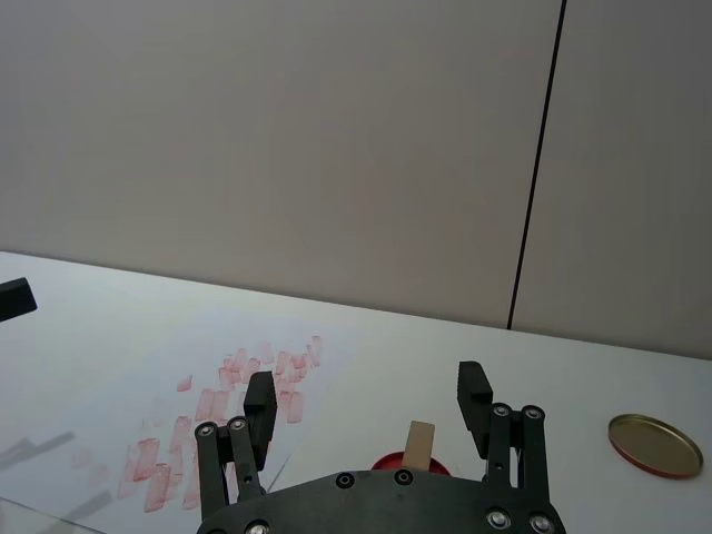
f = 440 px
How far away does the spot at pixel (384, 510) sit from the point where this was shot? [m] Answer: 0.10m.
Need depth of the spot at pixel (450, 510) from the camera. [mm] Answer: 96mm.
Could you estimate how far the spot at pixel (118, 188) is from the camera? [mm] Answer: 617mm.
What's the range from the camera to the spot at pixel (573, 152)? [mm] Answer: 427mm.
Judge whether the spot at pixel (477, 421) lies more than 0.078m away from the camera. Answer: Yes.
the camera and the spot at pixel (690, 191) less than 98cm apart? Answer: Yes.
